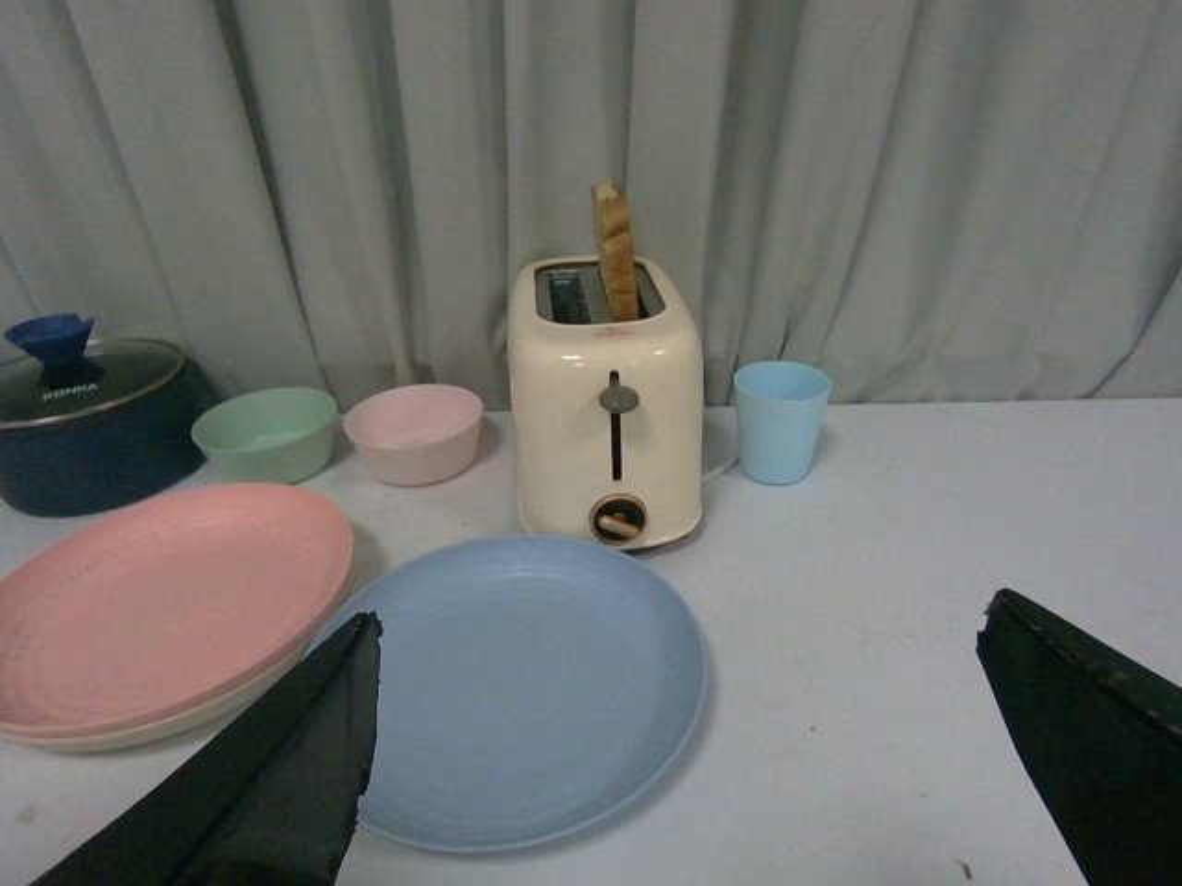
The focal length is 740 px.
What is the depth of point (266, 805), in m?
0.071
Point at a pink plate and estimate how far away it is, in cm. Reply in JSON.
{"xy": [174, 608], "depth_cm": 48.1}
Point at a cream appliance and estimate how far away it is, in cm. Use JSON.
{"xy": [604, 388], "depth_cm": 44.1}
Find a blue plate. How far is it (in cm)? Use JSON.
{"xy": [543, 691], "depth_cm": 41.4}
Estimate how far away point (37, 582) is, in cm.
48.3
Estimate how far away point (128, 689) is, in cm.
42.3
